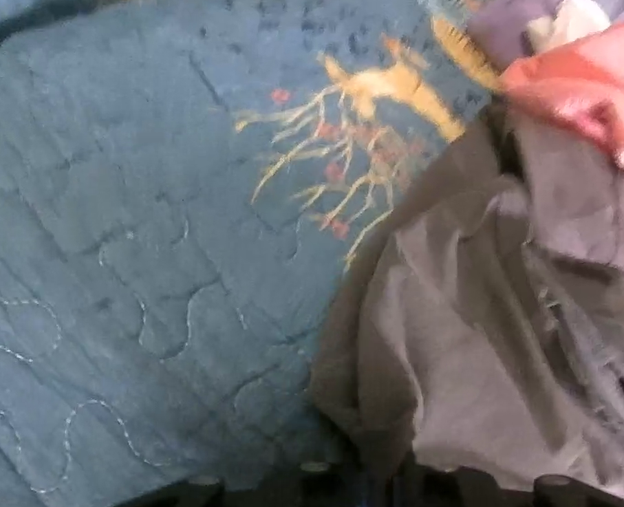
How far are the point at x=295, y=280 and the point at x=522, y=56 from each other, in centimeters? About 30.0 centimeters
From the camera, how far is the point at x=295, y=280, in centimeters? About 20.5 centimeters
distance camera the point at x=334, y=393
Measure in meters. About 0.177 meters
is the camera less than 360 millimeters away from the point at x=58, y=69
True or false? True
